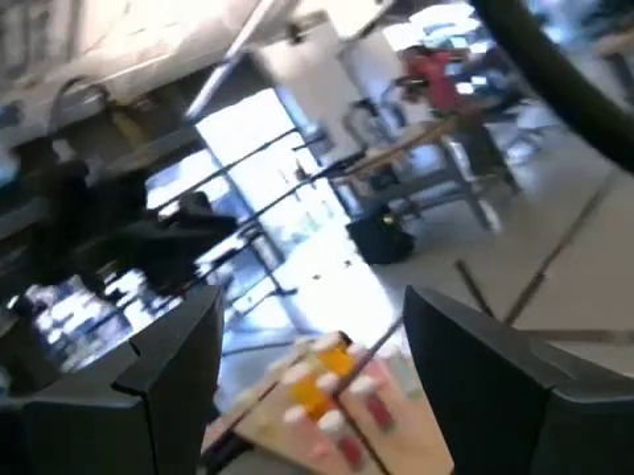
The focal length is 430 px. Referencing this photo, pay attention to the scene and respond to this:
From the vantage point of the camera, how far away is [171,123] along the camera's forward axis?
181.39 inches

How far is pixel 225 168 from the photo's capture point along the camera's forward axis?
15.347 feet

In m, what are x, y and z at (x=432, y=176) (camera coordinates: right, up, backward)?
(0.918, 0.494, -3.540)

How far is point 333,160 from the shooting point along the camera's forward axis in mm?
4706

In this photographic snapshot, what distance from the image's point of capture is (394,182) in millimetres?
3865

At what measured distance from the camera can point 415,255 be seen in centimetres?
366.6

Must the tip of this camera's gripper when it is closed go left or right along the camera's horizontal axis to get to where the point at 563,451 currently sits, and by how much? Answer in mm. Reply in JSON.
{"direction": "right", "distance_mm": 30}

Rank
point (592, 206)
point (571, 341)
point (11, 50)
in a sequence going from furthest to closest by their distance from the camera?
point (11, 50) → point (592, 206) → point (571, 341)

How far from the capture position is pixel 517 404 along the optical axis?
67 millimetres

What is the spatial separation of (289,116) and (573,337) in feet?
11.859

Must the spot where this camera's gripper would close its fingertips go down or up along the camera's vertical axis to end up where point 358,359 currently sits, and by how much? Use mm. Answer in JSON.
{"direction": "down", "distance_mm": 141}

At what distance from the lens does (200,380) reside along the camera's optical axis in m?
0.084

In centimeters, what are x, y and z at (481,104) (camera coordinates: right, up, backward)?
(134.2, 109.2, -363.5)

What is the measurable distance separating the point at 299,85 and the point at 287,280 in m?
2.130

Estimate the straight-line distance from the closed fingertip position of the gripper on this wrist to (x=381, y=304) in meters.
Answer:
3.191

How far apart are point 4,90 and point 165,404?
4236 mm

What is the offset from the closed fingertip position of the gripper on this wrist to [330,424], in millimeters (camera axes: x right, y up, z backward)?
(12, -183, -355)

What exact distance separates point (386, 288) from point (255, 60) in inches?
116.48

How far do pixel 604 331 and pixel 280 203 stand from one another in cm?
342.7

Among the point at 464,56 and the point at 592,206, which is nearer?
the point at 592,206

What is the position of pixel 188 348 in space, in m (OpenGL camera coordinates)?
(-0.023, -0.020, -0.076)

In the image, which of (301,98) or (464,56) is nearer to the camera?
(464,56)

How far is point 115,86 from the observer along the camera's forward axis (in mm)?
4130

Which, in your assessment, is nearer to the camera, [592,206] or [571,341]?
[571,341]

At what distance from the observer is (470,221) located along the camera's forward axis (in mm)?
3647

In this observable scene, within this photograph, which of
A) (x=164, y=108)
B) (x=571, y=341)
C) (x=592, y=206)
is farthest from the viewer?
(x=164, y=108)

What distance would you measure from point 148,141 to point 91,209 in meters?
4.500
